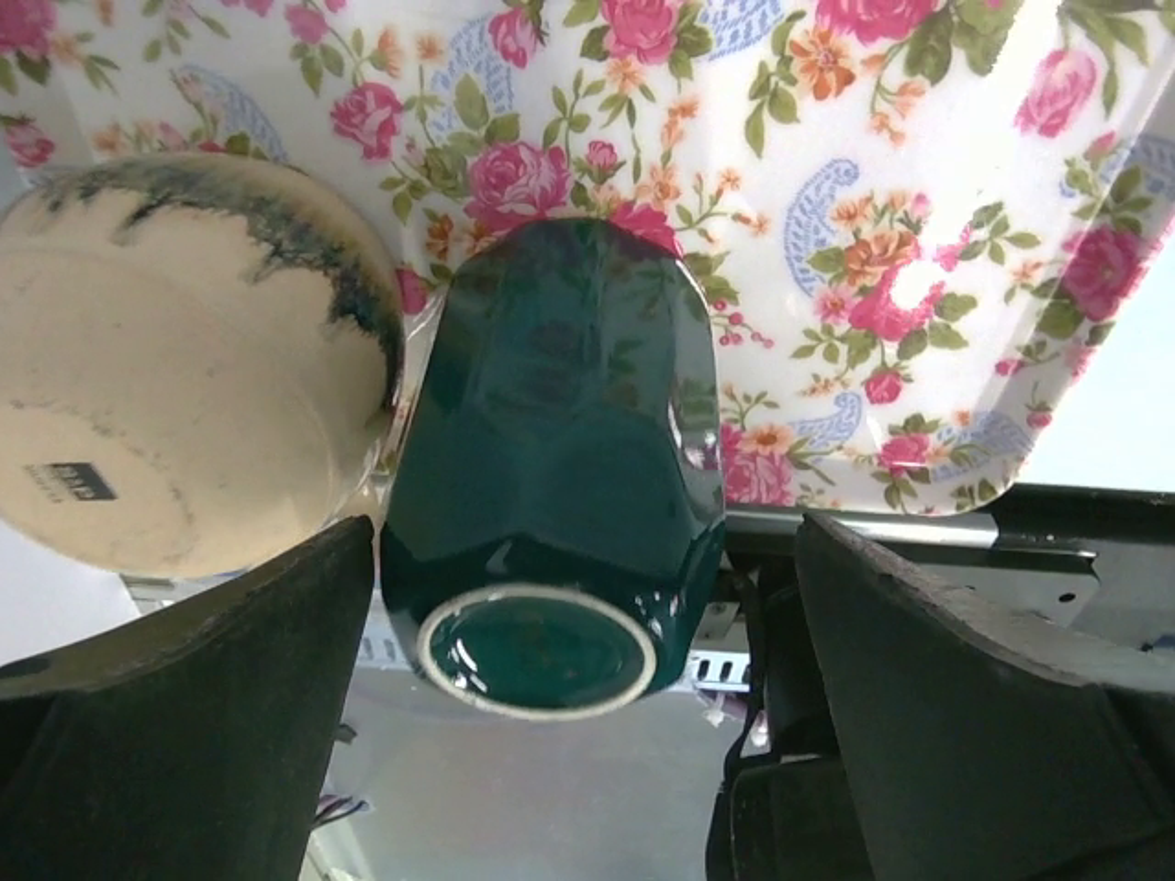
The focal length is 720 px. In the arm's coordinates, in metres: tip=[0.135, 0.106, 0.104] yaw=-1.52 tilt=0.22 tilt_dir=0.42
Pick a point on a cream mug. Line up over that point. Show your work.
Cream mug: at (202, 329)
Spot straight below the gripper: (584, 531)
Gap right in the image ≈ -0.076 m
Gap up in the image ≈ 0.037 m
Image right, in the arm's axes = (cos(yaw), sin(yaw)) = (cos(-1.52), sin(-1.52)) = (0.051, -0.999)
Image up, in the arm's axes = (-sin(yaw), cos(yaw)) = (0.999, 0.051)
Move = gap right × image right + gap up × image up = -0.076 × (0.051, -0.999) + 0.037 × (0.999, 0.051) = (0.033, 0.078) m
Target = tip + move = (0.135, 0.106) + (0.033, 0.078) = (0.168, 0.184) m
Length of the move = √(0.033² + 0.078²) = 0.085 m
Lined up before the move (within 0.02 m)? 0.085 ≥ 0.02, so no
